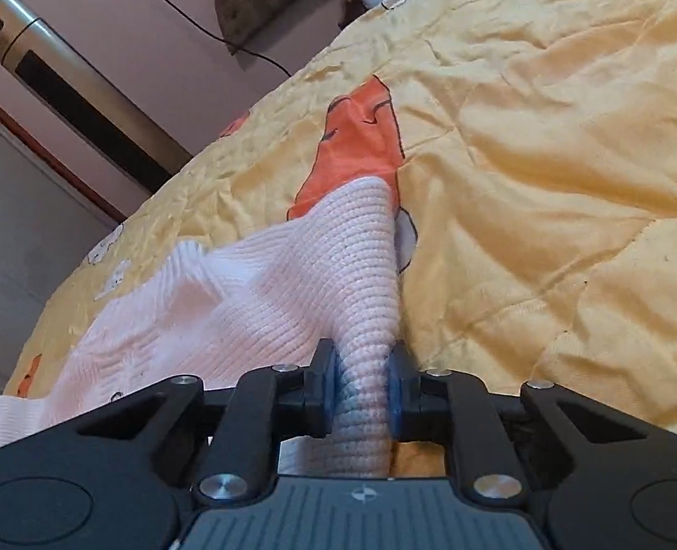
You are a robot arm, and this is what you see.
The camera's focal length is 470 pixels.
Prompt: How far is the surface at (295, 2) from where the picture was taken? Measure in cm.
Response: 111.8 cm

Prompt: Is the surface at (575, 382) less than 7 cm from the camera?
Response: no

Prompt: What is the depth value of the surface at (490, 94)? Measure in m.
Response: 0.213 m

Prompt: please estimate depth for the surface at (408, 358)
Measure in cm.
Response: 11.6 cm

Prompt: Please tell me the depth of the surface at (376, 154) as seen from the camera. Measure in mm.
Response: 257 mm

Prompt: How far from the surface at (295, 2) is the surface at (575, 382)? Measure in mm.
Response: 1284 mm

